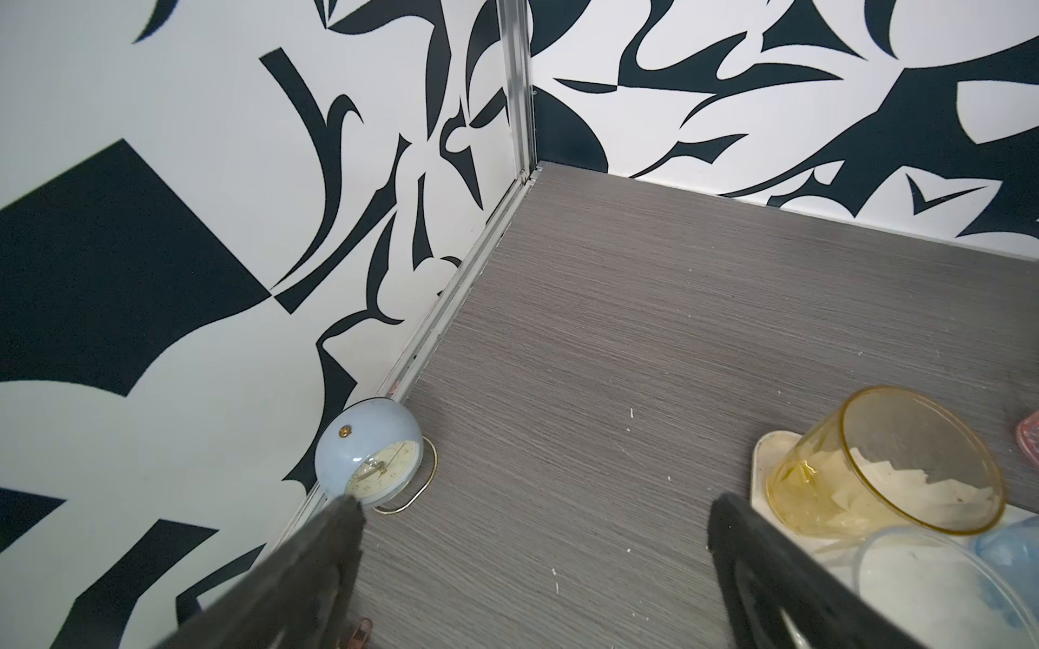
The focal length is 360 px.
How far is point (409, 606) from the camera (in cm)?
30.7
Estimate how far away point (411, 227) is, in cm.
44.9
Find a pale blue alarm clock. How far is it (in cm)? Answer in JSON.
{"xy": [369, 444], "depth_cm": 29.6}
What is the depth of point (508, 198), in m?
0.63
